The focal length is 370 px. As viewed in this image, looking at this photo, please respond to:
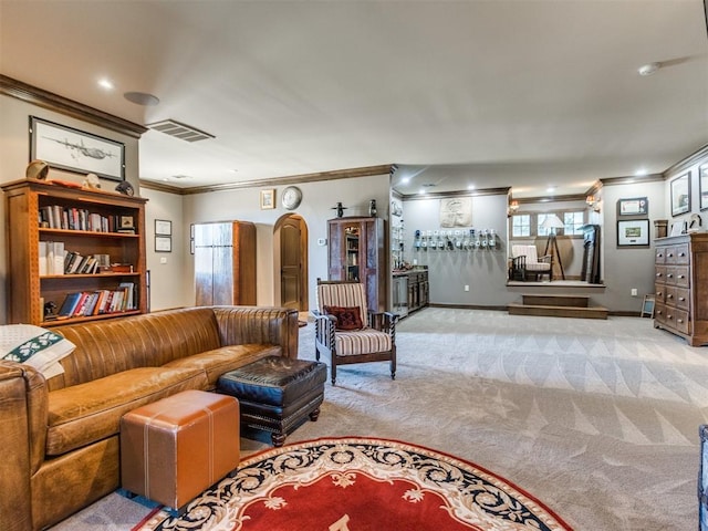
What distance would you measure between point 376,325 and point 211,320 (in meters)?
1.83

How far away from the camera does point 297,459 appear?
2164 mm

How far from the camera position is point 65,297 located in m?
3.48

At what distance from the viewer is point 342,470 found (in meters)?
2.05

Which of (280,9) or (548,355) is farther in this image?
(548,355)

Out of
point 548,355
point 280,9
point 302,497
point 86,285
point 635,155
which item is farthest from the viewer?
point 635,155

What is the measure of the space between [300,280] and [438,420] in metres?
5.71

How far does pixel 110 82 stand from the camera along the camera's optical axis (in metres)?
3.16

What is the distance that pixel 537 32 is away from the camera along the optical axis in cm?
246

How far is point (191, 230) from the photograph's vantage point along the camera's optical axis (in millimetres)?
7590

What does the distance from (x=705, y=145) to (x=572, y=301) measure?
336 cm

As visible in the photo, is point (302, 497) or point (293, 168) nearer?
point (302, 497)

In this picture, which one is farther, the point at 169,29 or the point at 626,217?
the point at 626,217

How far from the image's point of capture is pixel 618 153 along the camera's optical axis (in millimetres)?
5426

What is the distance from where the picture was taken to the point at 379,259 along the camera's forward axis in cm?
600

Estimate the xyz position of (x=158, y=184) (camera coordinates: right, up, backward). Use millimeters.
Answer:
(-3842, 1600, -7348)

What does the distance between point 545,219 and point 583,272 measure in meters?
1.53

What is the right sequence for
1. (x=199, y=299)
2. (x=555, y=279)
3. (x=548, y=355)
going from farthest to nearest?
(x=555, y=279) > (x=199, y=299) > (x=548, y=355)

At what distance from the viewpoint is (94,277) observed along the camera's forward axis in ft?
12.1

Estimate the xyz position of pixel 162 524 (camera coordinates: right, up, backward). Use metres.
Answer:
(-0.85, -1.14, -1.64)

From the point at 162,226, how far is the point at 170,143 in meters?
3.13

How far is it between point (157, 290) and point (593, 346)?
24.4 ft

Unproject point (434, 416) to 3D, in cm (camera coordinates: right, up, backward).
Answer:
(59, -111, -275)
